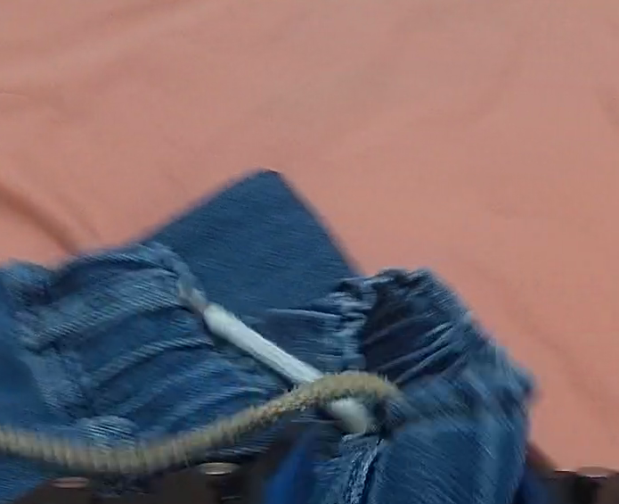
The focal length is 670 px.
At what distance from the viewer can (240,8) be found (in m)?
0.389

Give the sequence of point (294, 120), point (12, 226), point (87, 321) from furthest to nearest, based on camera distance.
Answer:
point (294, 120) → point (12, 226) → point (87, 321)

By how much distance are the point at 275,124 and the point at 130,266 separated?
13.0cm

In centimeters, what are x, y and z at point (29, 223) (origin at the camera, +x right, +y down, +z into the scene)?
(-12.4, -1.4, 27.5)

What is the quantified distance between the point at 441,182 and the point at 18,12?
31.5 centimetres

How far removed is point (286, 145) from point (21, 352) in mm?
154

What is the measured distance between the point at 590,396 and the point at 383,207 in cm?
11.5

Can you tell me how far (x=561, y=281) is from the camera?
0.248m

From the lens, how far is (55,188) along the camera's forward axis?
0.946 feet

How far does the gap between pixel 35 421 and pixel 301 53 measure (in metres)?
0.243

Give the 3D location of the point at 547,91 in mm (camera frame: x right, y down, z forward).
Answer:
(126, -88, 333)

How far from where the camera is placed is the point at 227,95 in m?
0.330

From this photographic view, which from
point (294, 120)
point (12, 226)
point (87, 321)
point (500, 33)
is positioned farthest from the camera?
point (500, 33)

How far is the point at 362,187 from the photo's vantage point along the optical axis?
0.285m

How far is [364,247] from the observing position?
10.30 inches

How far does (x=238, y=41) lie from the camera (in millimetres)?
364

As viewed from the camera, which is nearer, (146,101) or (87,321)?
(87,321)

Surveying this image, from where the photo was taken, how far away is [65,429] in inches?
7.32

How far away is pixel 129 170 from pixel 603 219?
213 mm

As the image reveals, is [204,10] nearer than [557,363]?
No

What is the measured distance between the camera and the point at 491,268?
9.98 inches

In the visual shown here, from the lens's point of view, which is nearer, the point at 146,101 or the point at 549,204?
the point at 549,204

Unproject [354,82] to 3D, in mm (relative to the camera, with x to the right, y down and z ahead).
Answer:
(22, -88, 336)
